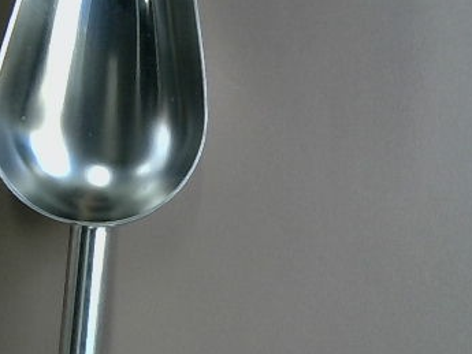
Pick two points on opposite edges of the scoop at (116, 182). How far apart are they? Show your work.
Actual span ≈ 8.0 cm
Opposite edges: (4, 182), (185, 182)
Span in pixels = 185 − 4 = 181 px
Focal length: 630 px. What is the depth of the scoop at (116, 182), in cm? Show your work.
Depth = focal length × actual span / span in pixels = 630 × 8.0 / 181 = 27.8 cm
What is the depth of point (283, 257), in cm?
32.6
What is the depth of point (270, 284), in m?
0.327
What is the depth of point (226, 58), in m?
0.315
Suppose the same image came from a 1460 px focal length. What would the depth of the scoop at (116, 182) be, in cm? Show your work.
Depth = focal length × actual span / span in pixels = 1460 × 8.0 / 181 = 64.5 cm
